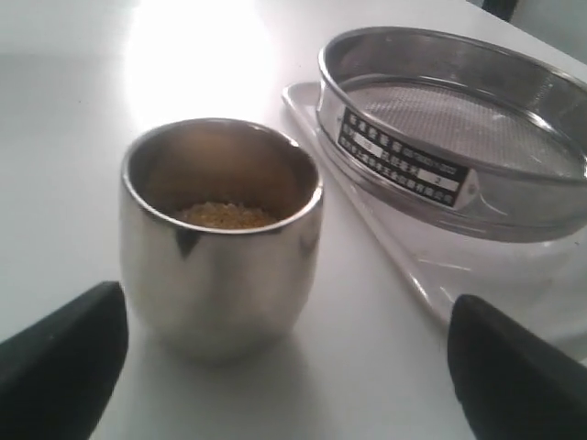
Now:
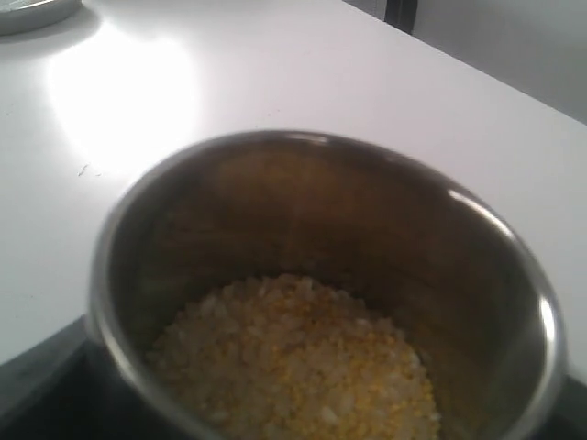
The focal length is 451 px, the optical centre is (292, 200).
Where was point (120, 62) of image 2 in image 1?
out of view
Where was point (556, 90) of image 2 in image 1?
out of view
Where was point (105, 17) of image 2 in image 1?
out of view
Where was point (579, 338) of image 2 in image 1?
out of view
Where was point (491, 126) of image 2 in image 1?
out of view
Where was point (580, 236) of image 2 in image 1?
out of view
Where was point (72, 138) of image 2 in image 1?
[229, 18]
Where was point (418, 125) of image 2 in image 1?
hidden
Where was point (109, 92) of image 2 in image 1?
[257, 0]
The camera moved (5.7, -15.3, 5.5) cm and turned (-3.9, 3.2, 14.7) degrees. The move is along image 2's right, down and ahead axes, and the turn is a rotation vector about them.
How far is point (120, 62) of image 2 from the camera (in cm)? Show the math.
Same point in image 1: out of view, so can't triangulate
Depth ≈ 56.6 cm
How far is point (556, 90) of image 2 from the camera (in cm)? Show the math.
Same point in image 1: out of view, so can't triangulate
Depth ≈ 94.1 cm
